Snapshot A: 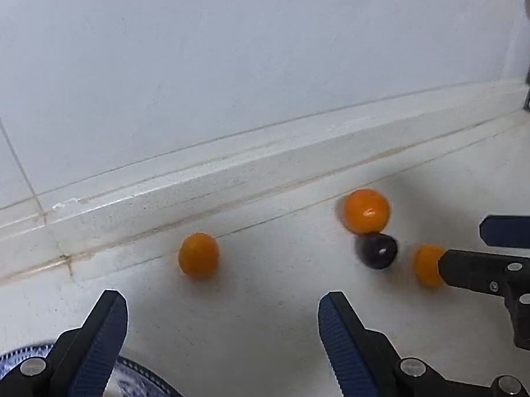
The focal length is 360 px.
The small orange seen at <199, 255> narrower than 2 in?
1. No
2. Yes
2. Yes
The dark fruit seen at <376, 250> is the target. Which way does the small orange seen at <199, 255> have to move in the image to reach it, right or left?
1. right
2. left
1. right
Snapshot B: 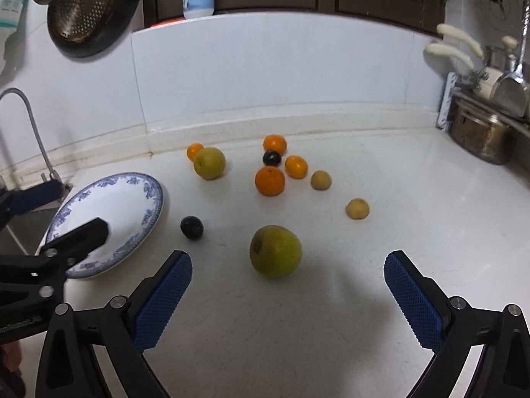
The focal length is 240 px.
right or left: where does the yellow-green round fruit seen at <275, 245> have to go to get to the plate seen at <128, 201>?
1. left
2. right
1. left
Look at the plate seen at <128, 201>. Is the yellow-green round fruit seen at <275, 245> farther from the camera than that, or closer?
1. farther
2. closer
2. closer
